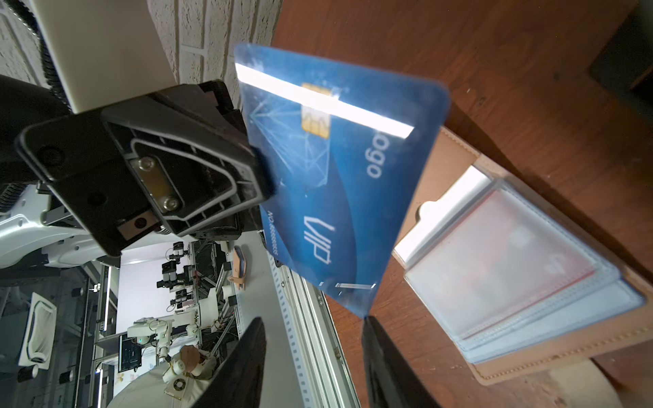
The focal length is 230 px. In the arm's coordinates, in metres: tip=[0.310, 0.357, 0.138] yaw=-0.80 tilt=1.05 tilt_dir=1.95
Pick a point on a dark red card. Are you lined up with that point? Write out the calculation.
Dark red card: pixel (505, 261)
Spot straight below the gripper: (462, 262)
Offset right in the image ≈ 0.024 m
Offset up in the image ≈ 0.009 m
Image right, in the arm's axes = (cos(yaw), sin(yaw)) = (cos(-0.80), sin(-0.80)) = (0.697, -0.717)
Image up, in the arm's axes = (-sin(yaw), cos(yaw)) = (0.717, 0.697)
Move = offset right × image right + offset up × image up = 0.024 × (0.697, -0.717) + 0.009 × (0.717, 0.697) = (0.023, -0.011) m
New position = tip + move = (0.310, 0.357) + (0.023, -0.011) = (0.333, 0.346) m
Length of the move = √(0.023² + (-0.011)²) = 0.025 m
Lined up (within 0.02 m)? 0.025 ≥ 0.02, so no
